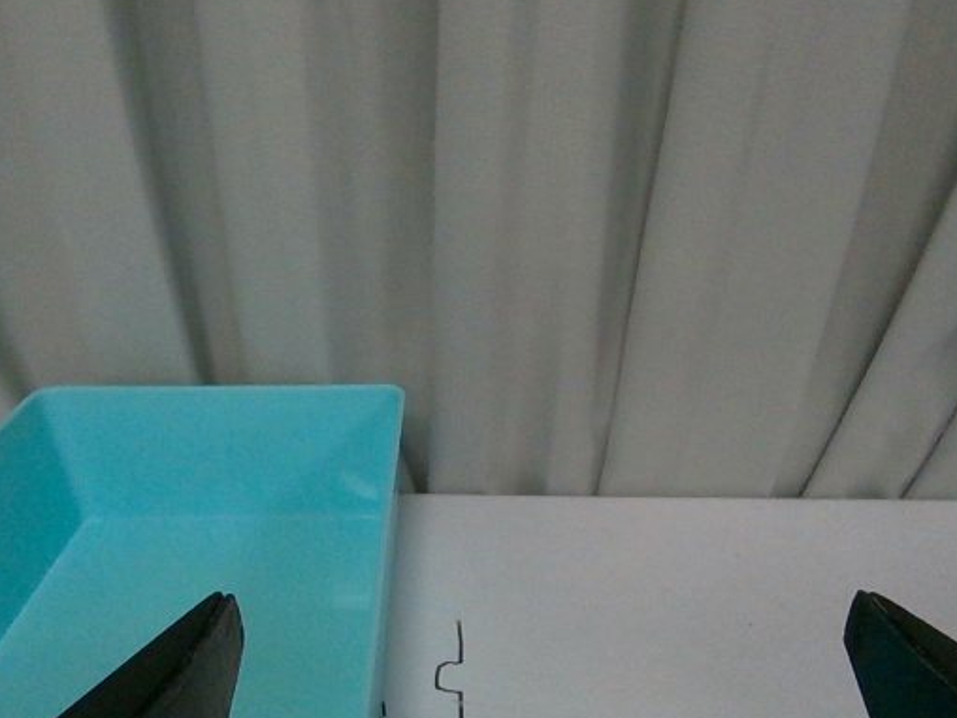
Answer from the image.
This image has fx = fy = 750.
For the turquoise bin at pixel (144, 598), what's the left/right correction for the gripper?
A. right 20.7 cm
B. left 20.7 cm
B. left 20.7 cm
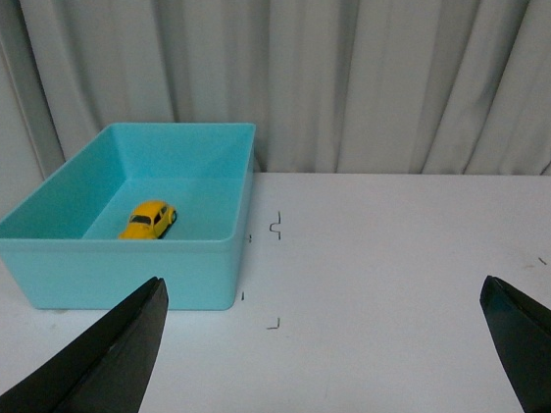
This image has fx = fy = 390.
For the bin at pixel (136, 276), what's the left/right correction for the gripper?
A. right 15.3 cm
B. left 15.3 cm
B. left 15.3 cm
